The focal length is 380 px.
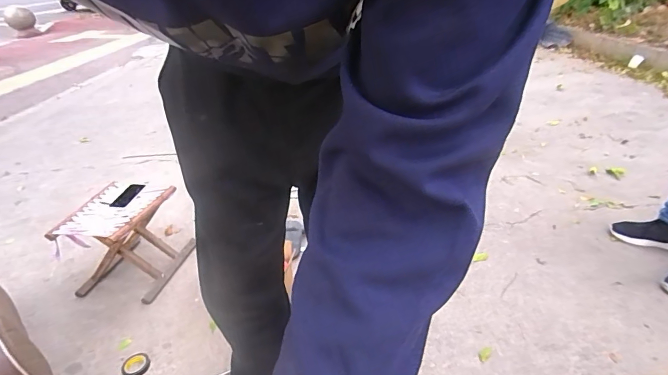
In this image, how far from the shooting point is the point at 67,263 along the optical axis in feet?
4.409

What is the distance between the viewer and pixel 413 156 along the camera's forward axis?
19.1 centimetres

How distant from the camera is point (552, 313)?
3.752 feet

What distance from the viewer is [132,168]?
1.961m

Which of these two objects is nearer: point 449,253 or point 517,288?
point 449,253

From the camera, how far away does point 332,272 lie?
8.80 inches

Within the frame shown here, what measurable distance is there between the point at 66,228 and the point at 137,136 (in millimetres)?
1568

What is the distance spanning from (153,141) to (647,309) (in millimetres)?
2603

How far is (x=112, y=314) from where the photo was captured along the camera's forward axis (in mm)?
1187

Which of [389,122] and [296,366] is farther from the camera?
[296,366]

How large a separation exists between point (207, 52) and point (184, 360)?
1.010 m

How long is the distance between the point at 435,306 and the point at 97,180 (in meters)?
2.156

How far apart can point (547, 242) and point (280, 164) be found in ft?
4.157

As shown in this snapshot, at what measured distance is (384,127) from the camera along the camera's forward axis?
0.190 metres

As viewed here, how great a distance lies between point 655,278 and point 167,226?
1753 millimetres

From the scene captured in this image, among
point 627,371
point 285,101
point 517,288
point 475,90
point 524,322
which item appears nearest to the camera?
point 475,90

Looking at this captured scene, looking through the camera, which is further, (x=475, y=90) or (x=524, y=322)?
(x=524, y=322)

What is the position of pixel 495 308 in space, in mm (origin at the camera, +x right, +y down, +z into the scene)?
(495, 371, 1161)

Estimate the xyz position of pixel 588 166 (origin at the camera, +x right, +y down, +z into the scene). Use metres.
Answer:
(1.227, -0.100, 1.833)

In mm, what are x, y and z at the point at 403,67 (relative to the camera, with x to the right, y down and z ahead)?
(34, -59, 186)

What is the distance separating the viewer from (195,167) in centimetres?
54.3

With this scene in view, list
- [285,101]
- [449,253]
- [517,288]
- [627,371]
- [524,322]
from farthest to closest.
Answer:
[517,288], [524,322], [627,371], [285,101], [449,253]

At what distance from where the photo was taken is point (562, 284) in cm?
122.9
